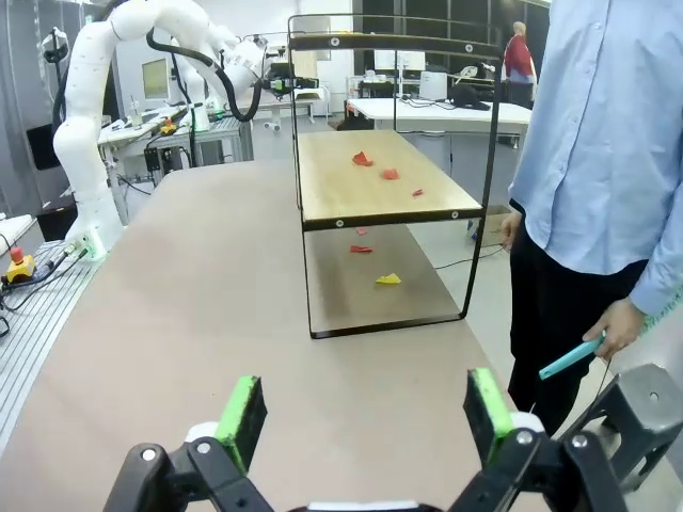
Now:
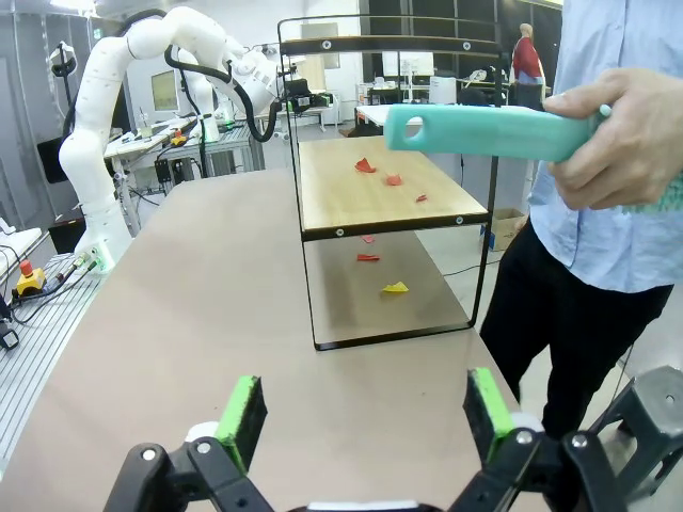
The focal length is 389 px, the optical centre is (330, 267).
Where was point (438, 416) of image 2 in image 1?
[432, 405]
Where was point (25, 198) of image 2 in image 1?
[13, 185]
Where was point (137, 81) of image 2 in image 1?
[126, 68]
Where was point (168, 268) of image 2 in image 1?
[161, 256]
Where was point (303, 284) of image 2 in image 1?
[298, 274]
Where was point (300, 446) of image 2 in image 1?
[298, 434]
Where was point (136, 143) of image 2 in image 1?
[126, 131]
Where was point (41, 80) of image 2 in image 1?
[31, 65]
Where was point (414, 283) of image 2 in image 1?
[406, 275]
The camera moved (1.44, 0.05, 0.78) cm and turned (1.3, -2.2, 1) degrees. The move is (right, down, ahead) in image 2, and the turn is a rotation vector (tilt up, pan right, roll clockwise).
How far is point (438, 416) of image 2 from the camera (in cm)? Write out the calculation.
Match in image 1: (432, 405)
Lens distortion: too large to triangulate
Depth by eye ≈ 34.2 cm
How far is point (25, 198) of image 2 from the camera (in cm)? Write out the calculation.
Match in image 1: (13, 185)
Lens distortion: too large to triangulate
Depth by eye ≈ 268.2 cm
